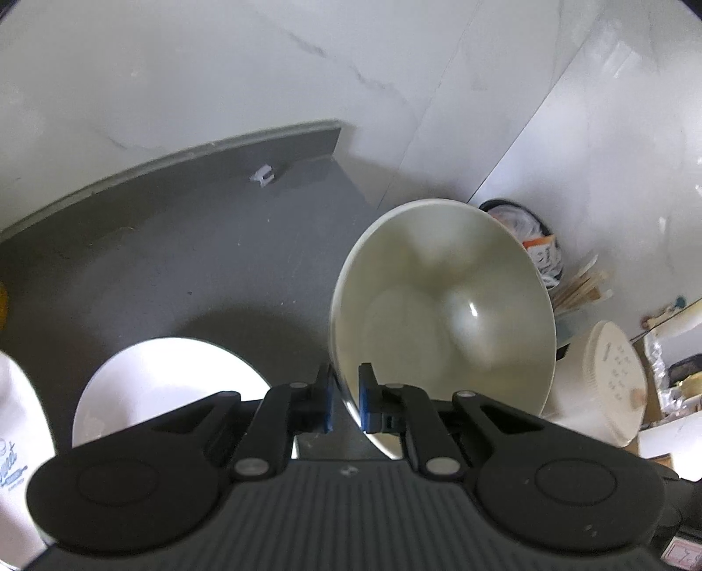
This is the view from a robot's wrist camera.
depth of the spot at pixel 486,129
0.557 m.

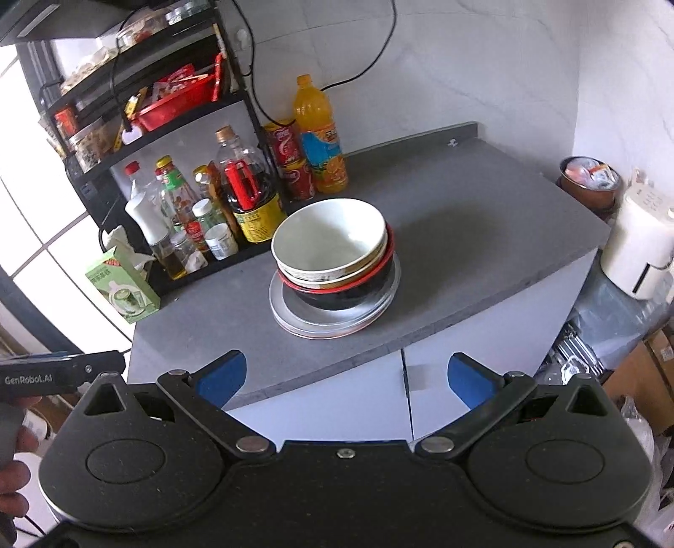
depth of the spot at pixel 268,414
0.466 m.

